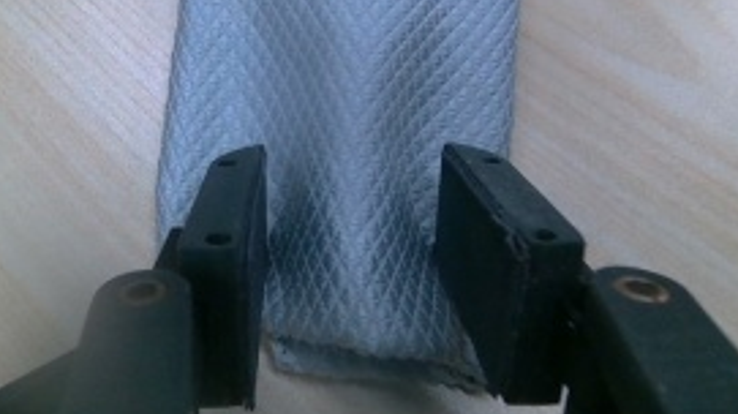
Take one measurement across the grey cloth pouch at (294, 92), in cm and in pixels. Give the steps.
Actual span ~ 6.8 cm
Endpoints: (172, 80), (511, 114)
Span in pixels = sqrt((511 - 172)**2 + (114 - 80)**2) = 341 px
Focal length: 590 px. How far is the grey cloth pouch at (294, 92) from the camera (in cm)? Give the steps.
Depth = focal length * actual span / span in pixels = 590 * 6.8 / 341 = 11.8 cm
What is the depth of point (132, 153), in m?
0.122
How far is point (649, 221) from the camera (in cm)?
12.0
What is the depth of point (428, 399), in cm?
10.1
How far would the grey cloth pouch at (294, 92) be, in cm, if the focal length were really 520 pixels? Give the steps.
Depth = focal length * actual span / span in pixels = 520 * 6.8 / 341 = 10.4 cm
